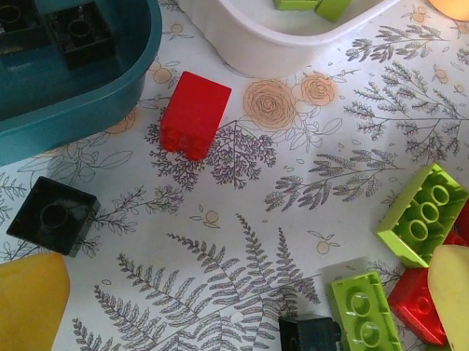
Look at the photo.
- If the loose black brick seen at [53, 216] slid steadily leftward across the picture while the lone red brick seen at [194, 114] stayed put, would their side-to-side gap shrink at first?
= no
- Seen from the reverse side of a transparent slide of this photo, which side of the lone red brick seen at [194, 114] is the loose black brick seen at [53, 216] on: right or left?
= right
